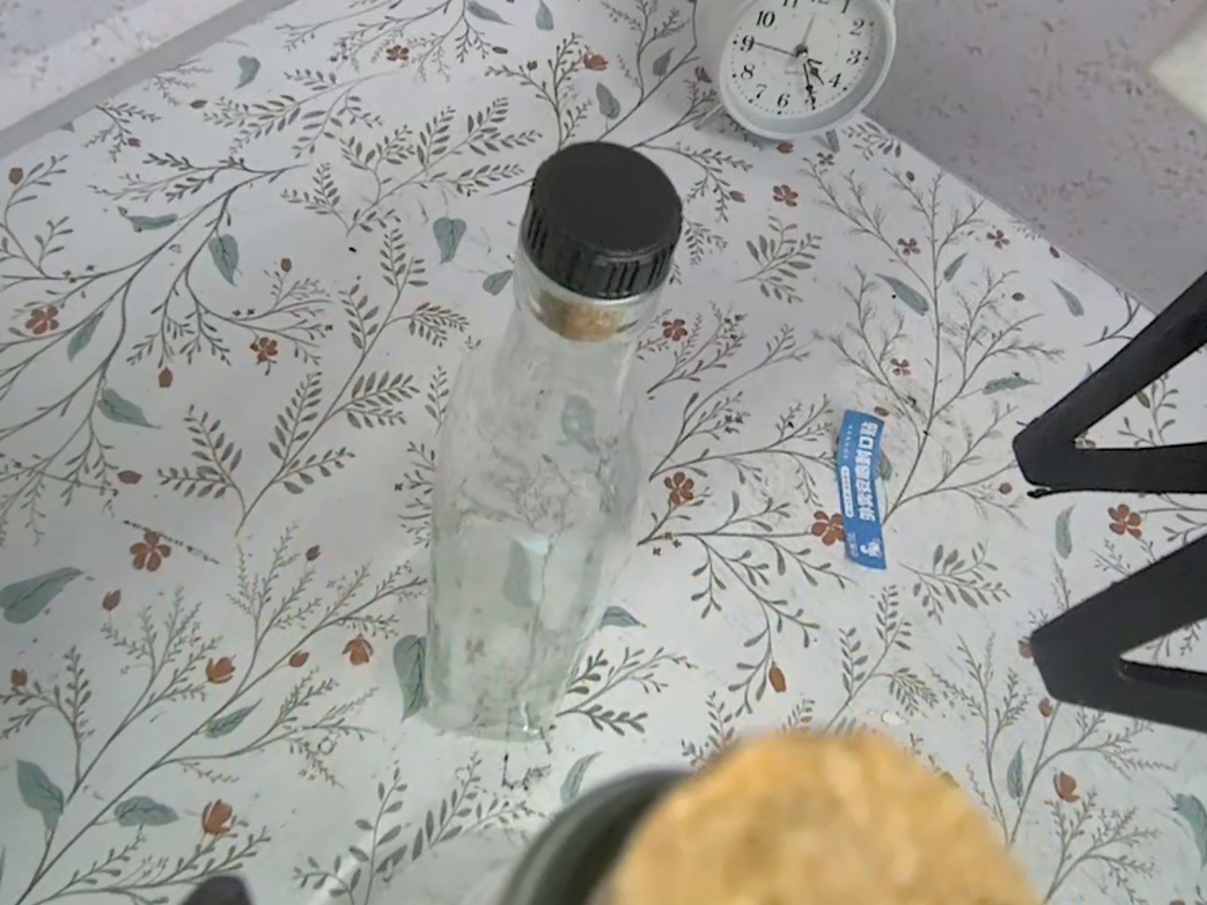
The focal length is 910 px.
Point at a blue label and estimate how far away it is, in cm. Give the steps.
Pixel: (861, 430)
Endpoints: (860, 411), (861, 565)
Apparent size = √((861 - 860)² + (565 - 411)²) = 154 px
True size ≈ 7.5 cm
Depth = focal length × true size / apparent size = 910 × 7.5 / 154 = 44.3 cm
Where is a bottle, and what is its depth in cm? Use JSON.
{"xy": [536, 470], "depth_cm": 21.5}
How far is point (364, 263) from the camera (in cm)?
47.7
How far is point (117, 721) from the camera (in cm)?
35.3
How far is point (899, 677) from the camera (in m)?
0.404
